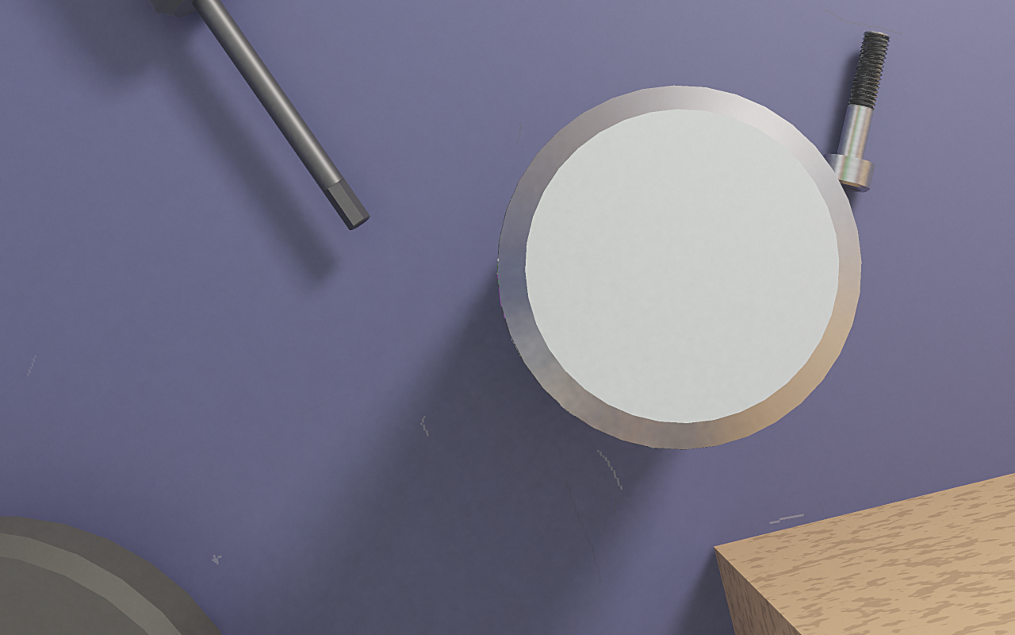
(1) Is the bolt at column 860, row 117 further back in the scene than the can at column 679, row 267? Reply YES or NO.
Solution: YES.
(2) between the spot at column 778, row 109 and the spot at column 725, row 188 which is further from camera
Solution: Seen from the camera, of the spot at column 778, row 109 and the spot at column 725, row 188 the further one is the spot at column 778, row 109.
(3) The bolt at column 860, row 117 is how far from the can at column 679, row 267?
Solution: The straight-line distance between the can at column 679, row 267 and the bolt at column 860, row 117 is 0.141m.
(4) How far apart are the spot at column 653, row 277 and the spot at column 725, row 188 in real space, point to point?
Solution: The actual distance between the spot at column 653, row 277 and the spot at column 725, row 188 is close to 0.016m.
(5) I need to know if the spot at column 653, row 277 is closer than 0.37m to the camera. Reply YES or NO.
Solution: YES.
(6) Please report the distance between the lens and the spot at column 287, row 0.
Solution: From the viewpoint of this photo, the spot at column 287, row 0 is 0.379m away.
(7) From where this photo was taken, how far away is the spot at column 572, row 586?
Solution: From the lens, the spot at column 572, row 586 is about 0.377m away.
